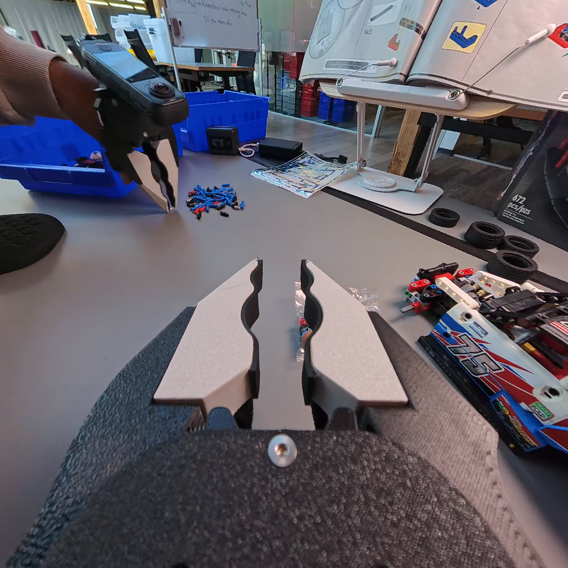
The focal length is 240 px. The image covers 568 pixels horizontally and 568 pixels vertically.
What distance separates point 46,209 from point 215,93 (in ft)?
2.141

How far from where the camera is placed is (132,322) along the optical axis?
23.5 centimetres

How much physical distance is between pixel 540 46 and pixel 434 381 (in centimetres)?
43.2

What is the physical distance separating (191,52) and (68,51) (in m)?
3.277

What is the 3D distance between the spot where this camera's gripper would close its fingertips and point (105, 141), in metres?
0.292

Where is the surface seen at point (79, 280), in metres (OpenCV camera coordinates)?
(-0.236, -0.004, 0.275)

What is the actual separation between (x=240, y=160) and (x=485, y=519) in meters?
0.681

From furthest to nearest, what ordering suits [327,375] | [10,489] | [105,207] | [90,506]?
[105,207]
[10,489]
[327,375]
[90,506]

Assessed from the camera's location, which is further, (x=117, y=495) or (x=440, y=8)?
(x=440, y=8)

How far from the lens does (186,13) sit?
2167mm

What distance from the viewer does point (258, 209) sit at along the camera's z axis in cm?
41.4

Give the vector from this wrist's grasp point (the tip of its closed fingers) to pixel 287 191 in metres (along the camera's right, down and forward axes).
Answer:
(0.007, -0.167, 0.317)

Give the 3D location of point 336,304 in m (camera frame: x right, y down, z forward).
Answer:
(0.021, 0.008, 0.097)

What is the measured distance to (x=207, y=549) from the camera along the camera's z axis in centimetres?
3.8

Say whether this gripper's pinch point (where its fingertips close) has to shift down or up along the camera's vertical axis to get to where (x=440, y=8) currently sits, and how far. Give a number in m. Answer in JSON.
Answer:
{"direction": "up", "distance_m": 0.342}

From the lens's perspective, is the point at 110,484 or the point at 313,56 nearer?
the point at 110,484

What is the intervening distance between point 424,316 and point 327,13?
548 millimetres

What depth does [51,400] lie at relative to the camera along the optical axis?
180mm

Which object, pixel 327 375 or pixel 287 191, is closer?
pixel 327 375

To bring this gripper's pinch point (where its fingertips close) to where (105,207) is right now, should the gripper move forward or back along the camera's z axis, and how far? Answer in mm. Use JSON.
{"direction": "forward", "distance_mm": 250}

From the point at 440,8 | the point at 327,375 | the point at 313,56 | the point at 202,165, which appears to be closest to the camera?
the point at 327,375

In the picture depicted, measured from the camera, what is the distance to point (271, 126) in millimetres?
4056

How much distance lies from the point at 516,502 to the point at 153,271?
1.201 ft

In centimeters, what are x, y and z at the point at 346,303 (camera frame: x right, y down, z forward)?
(2.6, 0.8, 9.8)

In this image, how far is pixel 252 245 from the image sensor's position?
13.24 inches

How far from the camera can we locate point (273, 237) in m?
0.351

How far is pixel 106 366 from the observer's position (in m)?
0.201
